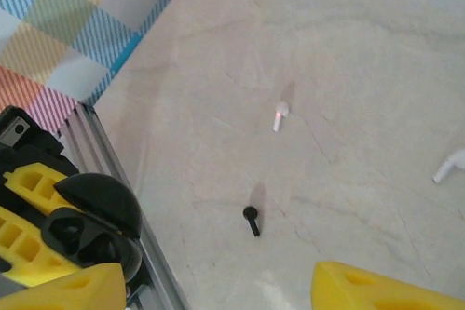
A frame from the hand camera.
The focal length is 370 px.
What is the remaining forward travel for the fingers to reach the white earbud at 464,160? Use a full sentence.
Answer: The approach depth from the fingertips to the white earbud at 464,160 is about 17.3 cm.
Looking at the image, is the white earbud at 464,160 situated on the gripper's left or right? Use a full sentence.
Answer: In this image, the white earbud at 464,160 sits on the gripper's right.
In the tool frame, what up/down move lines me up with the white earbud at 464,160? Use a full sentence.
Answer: The gripper's vertical error to the white earbud at 464,160, expressed in its own frame, is 6.0 cm down.
